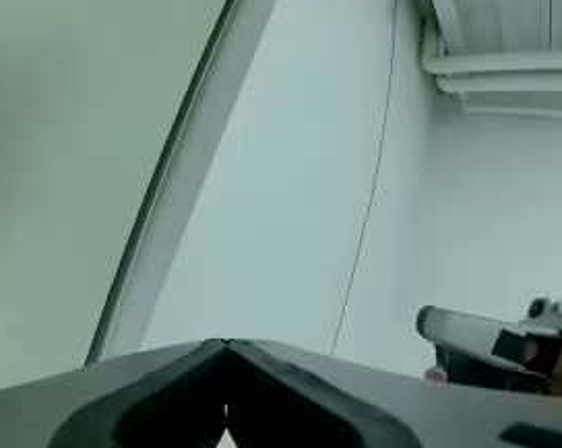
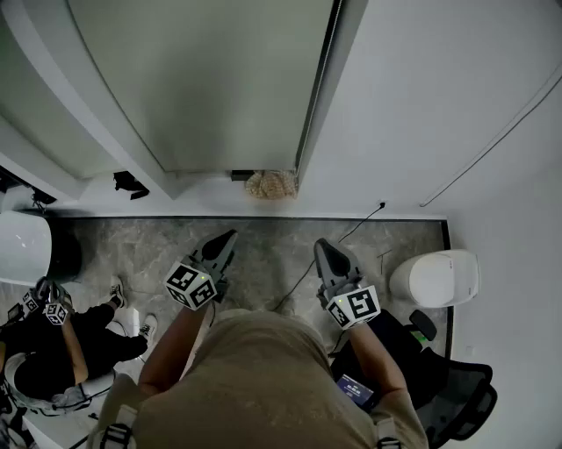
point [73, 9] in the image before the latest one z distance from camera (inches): 15.9
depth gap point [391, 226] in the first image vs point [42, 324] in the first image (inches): 37.4
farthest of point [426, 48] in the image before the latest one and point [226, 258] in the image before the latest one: point [426, 48] in the image before the latest one
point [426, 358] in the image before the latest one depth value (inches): 60.6
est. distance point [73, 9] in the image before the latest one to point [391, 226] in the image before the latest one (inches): 54.4
